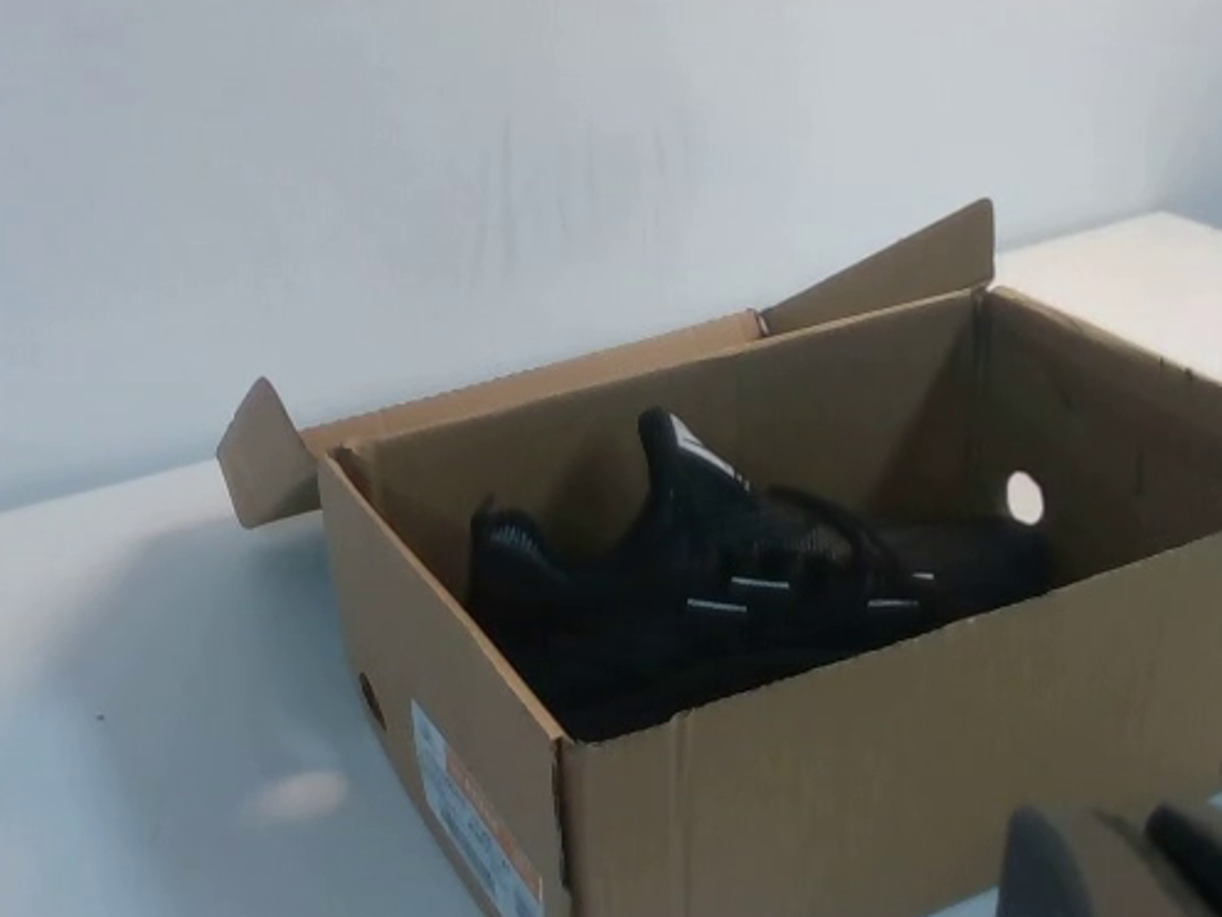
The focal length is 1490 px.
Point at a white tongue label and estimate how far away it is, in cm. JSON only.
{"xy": [686, 437], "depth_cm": 57.0}
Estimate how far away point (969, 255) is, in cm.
68.8
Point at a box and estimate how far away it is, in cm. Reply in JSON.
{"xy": [673, 864], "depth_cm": 43.9}
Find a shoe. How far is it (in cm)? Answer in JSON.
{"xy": [735, 590], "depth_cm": 56.8}
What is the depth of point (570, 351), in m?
0.941
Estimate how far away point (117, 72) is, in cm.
74.1
